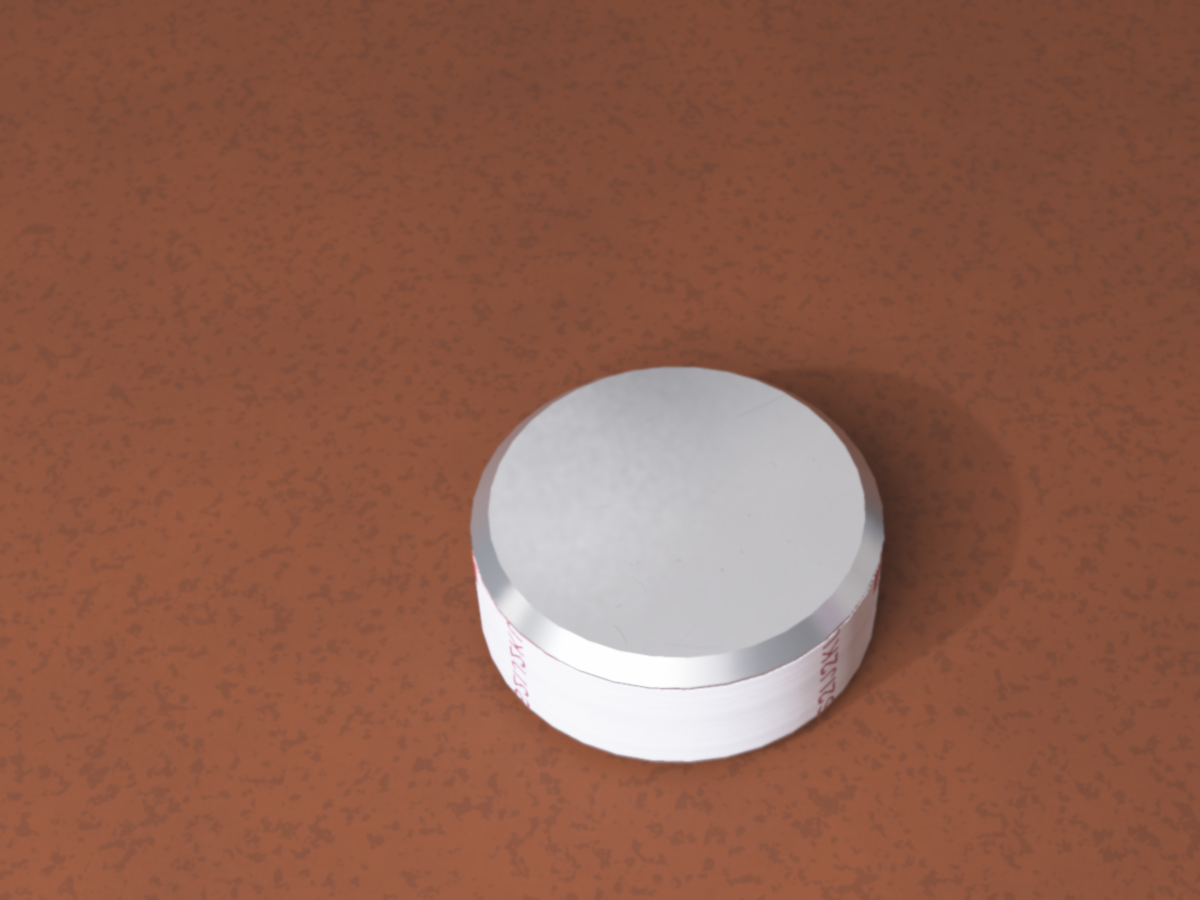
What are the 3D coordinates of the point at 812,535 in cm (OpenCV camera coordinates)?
(4.3, 1.7, 40.4)

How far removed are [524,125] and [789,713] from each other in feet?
0.685

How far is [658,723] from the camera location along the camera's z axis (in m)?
0.396

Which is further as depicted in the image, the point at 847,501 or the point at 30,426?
the point at 30,426

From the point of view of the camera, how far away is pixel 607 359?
487mm

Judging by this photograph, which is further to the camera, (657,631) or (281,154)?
(281,154)

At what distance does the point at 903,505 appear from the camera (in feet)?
1.487

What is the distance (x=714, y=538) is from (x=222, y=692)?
0.364 feet

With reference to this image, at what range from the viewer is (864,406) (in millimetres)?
473

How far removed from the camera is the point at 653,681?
1.267ft

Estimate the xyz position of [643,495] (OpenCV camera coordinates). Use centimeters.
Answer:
(0.9, 0.9, 41.3)

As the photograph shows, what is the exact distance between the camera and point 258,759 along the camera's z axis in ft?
1.363

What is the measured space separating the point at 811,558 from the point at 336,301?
161 mm

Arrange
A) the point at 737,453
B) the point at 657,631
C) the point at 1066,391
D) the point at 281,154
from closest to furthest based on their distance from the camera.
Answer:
the point at 657,631, the point at 737,453, the point at 1066,391, the point at 281,154

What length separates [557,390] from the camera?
0.481 m

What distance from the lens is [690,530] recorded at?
40.6 centimetres

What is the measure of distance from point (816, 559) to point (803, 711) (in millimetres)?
32

